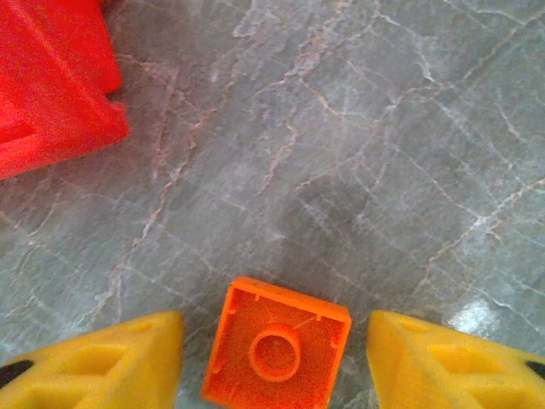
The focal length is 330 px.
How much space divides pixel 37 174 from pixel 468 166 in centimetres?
13.4

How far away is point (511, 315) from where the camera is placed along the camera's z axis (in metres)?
0.089

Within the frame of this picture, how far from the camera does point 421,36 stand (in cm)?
9.4

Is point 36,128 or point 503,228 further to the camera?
point 503,228

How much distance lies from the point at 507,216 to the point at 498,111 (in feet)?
0.095

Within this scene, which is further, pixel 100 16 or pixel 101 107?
pixel 100 16

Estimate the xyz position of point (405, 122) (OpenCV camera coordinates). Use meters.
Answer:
(0.037, -0.023, 0.094)

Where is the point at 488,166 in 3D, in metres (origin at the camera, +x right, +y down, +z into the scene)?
(0.058, -0.010, 0.091)

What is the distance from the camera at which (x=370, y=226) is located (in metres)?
0.094

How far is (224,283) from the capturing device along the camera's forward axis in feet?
0.327

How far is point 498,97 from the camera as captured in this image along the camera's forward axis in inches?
3.58

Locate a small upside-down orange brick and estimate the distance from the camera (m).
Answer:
[277, 319], 0.088 m

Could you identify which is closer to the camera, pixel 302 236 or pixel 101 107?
pixel 101 107

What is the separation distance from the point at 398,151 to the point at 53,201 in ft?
0.360

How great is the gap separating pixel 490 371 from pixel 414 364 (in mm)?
15

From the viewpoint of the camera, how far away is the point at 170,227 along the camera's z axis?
103 mm

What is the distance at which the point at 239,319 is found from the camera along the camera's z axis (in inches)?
3.52

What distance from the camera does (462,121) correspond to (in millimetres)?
92
